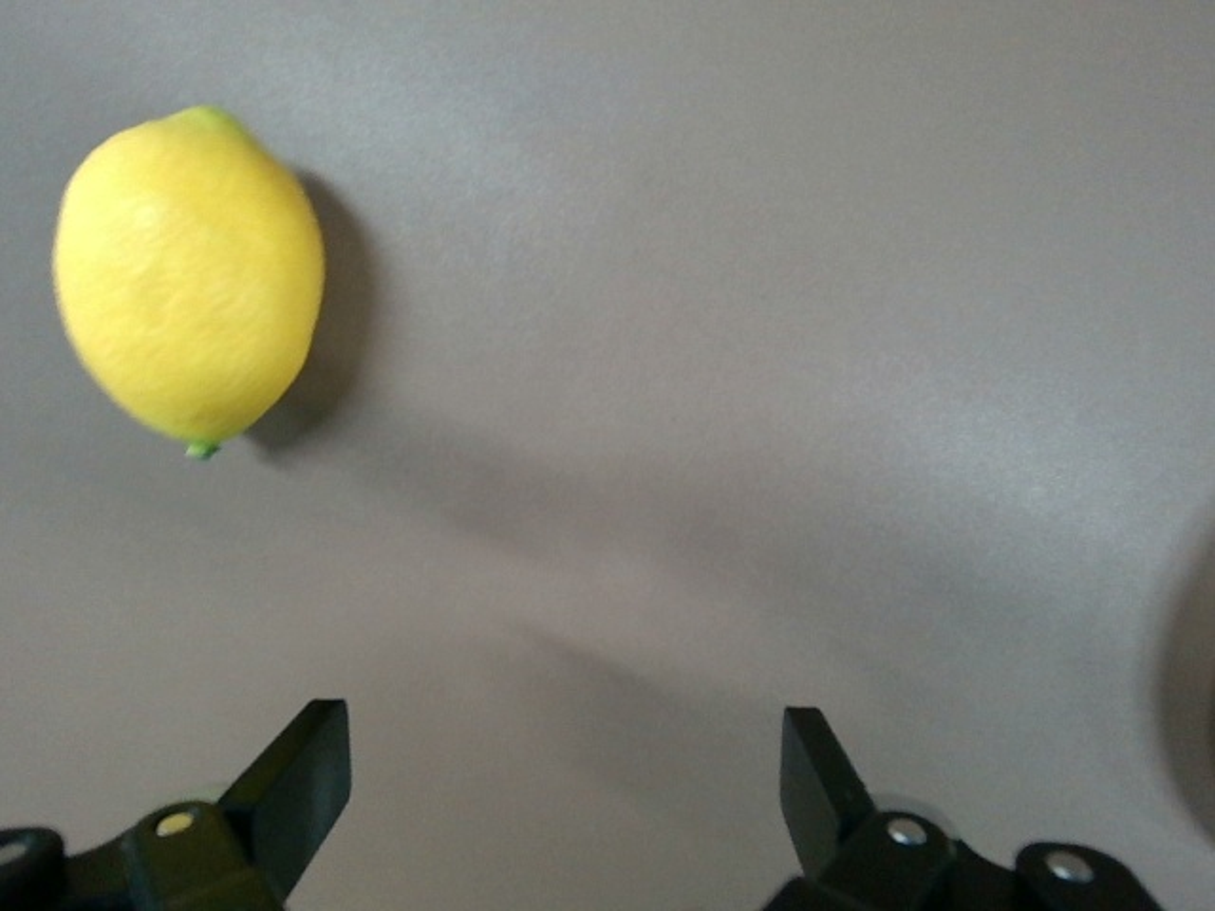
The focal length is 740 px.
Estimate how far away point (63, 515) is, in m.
0.25
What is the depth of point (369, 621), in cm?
25.5
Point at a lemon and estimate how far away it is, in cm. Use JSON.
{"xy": [186, 257], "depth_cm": 18.5}
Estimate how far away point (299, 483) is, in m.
0.25
